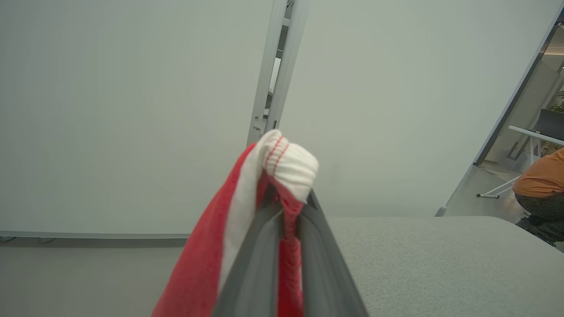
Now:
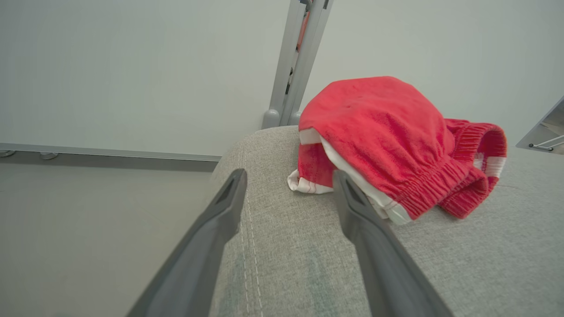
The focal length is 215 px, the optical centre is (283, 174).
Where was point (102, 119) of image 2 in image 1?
[111, 215]
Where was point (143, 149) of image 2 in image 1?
[141, 235]
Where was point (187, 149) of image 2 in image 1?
[177, 232]
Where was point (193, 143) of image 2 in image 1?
[182, 226]
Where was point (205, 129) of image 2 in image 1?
[192, 215]
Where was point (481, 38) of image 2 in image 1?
[387, 135]
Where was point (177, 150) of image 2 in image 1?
[169, 233]
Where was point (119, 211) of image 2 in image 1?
[121, 291]
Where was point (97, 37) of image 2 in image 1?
[114, 163]
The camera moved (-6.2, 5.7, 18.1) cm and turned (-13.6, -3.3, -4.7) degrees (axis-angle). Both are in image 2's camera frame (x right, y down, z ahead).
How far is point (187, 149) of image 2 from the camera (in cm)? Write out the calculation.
Same point in image 1: (177, 232)
Lens distortion: small
Without the rotation = (177, 232) rotated by (13.6, 3.3, 4.7) degrees = (193, 171)
Disparity in y = 171 - 149 = 22 px
Pixels from centre = 171 - 174 = -3 px
Depth = (focal length * move down - pixels from centre * move ahead) / disparity = (215 * 5.7 - (-3) * 18.1) / 22 = (1225.5 - (-54.3)) / 22 = 1279.8 / 22 = 58.2 cm
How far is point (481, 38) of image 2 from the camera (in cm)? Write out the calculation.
Same point in image 1: (387, 135)
Lens distortion: too large to triangulate
Depth by eye ≈ 49.8 cm
